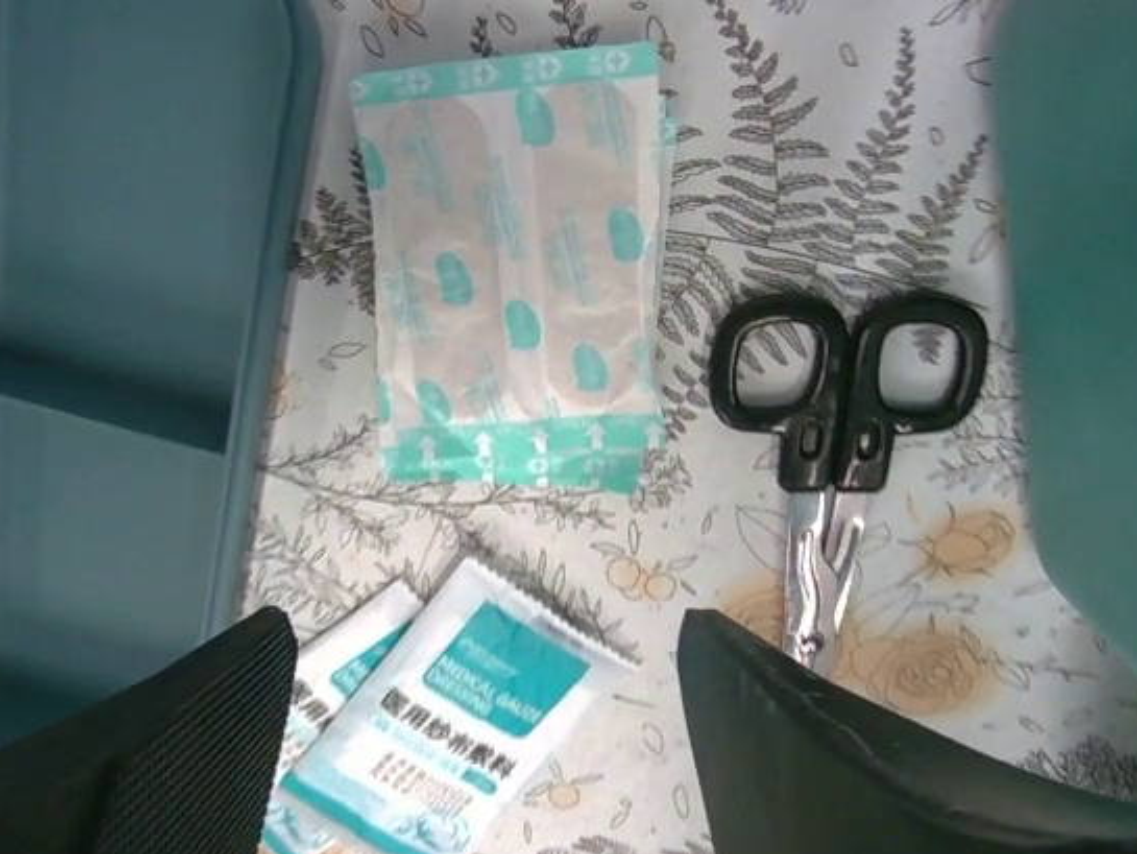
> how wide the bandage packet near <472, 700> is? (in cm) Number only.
5.6
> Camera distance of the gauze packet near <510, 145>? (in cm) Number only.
19.4
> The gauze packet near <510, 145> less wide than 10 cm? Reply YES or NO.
YES
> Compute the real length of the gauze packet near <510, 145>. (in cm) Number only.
9.7
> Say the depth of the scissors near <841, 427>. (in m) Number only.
0.214
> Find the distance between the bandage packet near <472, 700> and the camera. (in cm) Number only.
25.1
